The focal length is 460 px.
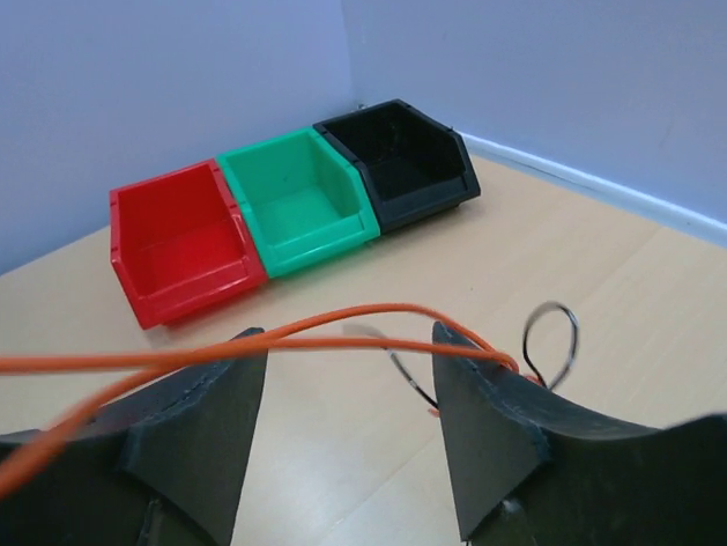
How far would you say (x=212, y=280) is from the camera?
0.421 m

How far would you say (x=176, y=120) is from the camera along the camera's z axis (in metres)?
0.650

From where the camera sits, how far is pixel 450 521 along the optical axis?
10.84 inches

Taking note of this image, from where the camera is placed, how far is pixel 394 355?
37.5 centimetres

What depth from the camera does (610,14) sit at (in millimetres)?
434

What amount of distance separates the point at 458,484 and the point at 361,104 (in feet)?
2.629

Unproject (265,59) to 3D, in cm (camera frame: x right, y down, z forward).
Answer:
(-14.9, -32.3, 69.1)

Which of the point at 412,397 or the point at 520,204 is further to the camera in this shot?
the point at 520,204

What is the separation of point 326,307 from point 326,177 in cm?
17.7

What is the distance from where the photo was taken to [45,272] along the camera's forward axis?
21.35 inches

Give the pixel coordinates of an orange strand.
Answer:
(108, 362)

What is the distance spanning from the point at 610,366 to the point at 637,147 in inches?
10.52

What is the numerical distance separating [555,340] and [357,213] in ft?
0.714

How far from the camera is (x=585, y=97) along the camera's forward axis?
49.6 cm

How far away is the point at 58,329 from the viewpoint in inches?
18.17

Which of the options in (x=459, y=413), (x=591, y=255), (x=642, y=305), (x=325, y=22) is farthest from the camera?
(x=325, y=22)

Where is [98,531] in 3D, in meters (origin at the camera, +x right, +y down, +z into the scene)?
(-0.035, 0.035, 0.060)

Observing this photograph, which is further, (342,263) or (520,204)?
(520,204)
